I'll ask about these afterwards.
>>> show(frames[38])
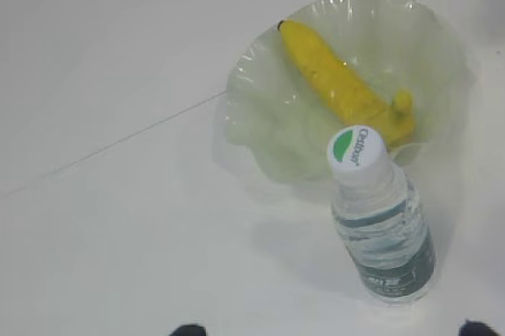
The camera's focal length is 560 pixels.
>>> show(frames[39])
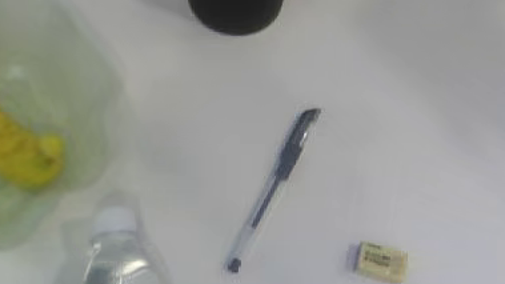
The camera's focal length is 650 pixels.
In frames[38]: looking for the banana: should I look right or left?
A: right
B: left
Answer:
A
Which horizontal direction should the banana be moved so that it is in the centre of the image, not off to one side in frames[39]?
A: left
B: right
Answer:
B
